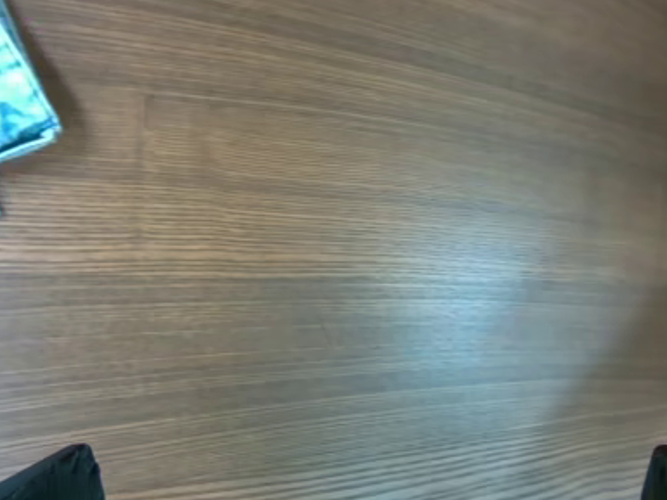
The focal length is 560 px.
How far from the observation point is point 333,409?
14.32 inches

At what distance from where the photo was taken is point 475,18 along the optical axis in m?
0.43

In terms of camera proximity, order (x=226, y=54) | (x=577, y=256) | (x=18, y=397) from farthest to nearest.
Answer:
(x=577, y=256) → (x=226, y=54) → (x=18, y=397)

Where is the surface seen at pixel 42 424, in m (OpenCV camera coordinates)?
(-0.148, 0.089, 0.293)

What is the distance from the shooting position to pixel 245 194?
346 mm

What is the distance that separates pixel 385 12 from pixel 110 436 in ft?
1.05

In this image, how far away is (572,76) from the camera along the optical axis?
477mm

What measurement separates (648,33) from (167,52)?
45.5 centimetres

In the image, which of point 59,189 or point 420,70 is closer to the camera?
point 59,189

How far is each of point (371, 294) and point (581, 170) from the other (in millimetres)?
235

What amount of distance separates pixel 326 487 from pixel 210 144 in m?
0.23

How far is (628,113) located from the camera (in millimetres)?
508

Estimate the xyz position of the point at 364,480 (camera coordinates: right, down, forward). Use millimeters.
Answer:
(21, 155, 371)

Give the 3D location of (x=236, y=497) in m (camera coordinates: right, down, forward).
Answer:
(-0.058, 0.148, 0.333)

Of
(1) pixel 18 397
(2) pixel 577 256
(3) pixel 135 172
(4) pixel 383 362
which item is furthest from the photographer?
(2) pixel 577 256

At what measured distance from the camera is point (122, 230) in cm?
31.5

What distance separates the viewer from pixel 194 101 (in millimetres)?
336

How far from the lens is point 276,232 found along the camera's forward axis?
0.35 metres

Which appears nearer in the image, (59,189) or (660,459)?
(660,459)

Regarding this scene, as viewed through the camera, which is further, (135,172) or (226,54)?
(226,54)

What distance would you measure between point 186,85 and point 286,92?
61 mm

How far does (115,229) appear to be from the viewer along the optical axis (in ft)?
1.03

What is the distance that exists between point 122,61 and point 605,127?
0.40m
